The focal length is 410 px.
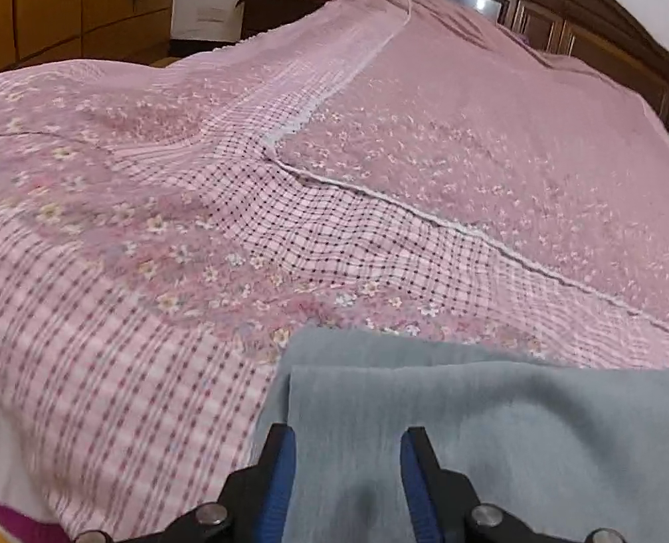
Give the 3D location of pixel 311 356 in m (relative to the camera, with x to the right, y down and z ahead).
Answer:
(-0.009, 0.034, 0.162)

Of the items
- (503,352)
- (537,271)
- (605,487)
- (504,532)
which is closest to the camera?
(504,532)

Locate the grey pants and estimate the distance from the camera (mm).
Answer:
[548,476], 131 mm

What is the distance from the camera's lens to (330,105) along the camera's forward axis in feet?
1.310

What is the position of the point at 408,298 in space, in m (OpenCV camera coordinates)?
(0.038, 0.014, 0.211)

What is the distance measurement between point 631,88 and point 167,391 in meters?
2.392

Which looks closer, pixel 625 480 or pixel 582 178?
pixel 625 480

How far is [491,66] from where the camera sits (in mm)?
948

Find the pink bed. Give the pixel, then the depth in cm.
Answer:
(428,178), 31.5 cm

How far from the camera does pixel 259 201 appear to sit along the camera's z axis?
24.9 cm

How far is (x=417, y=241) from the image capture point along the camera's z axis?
0.246 meters

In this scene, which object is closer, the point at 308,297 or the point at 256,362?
the point at 256,362

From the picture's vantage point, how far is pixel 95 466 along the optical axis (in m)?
0.109

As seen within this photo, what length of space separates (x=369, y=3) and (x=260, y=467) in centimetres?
168.3

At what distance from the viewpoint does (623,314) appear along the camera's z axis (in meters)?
0.252

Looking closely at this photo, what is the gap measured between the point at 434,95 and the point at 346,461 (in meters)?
0.525

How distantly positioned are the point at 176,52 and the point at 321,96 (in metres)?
2.321

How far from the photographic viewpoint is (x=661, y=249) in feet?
1.215

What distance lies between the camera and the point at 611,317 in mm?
243
